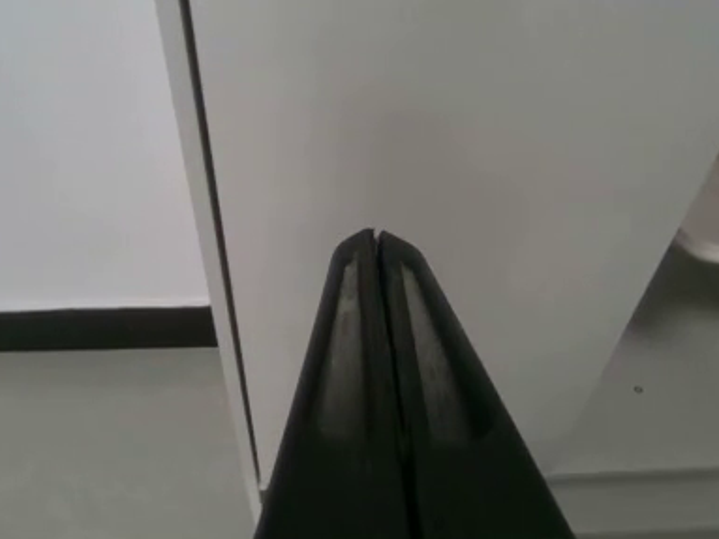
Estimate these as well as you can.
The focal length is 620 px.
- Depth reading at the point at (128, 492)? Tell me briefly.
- The point at (128, 492) appears at a camera distance of 23.9 in.
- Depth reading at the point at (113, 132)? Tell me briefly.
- The point at (113, 132) appears at a camera distance of 21.3 in.
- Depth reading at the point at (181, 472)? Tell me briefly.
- The point at (181, 472) appears at a camera distance of 24.6 in.
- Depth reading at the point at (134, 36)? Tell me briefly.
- The point at (134, 36) appears at a camera distance of 19.1 in.
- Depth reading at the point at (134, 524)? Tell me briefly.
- The point at (134, 524) appears at a camera distance of 23.0 in.
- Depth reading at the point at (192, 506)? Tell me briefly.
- The point at (192, 506) appears at a camera distance of 23.7 in.
